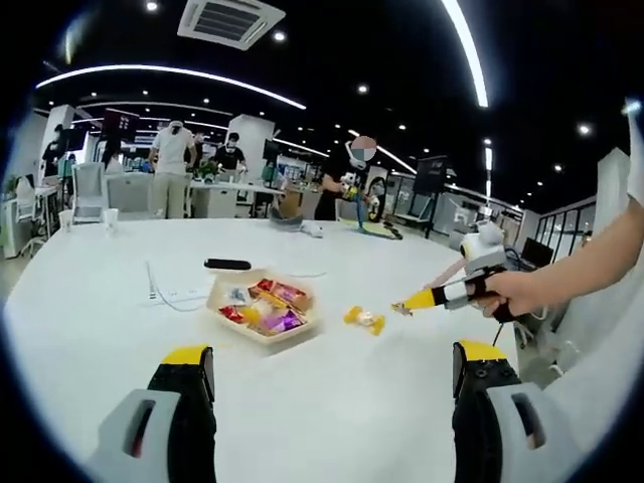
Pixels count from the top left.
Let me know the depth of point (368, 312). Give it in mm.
388 millimeters
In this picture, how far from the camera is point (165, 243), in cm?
44.1 centimeters
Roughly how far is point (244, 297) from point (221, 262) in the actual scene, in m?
0.137 meters
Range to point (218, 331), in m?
0.273 meters
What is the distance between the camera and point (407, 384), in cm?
24.9 centimeters
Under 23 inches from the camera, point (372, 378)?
Yep
